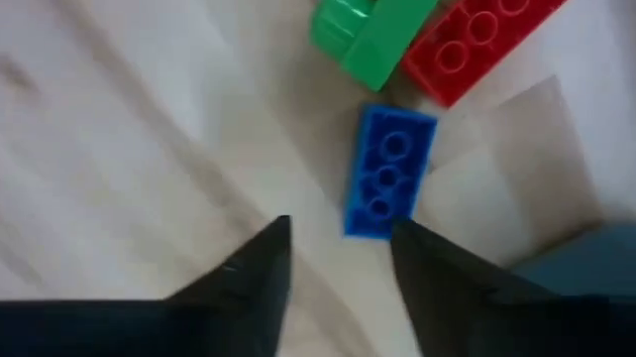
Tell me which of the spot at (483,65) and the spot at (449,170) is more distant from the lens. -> spot at (449,170)
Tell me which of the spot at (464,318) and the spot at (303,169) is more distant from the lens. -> spot at (303,169)
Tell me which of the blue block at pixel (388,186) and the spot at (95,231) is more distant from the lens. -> spot at (95,231)
